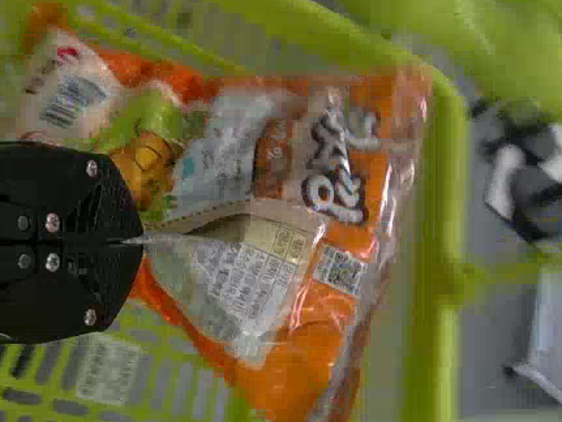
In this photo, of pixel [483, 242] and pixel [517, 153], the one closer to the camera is pixel [483, 242].
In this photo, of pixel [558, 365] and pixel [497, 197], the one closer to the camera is pixel [558, 365].
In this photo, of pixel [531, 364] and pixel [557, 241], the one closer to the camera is pixel [531, 364].
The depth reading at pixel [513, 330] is 1.77 meters.
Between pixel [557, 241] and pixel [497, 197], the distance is 0.34 meters.
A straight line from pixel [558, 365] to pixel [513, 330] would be 0.19 meters long.
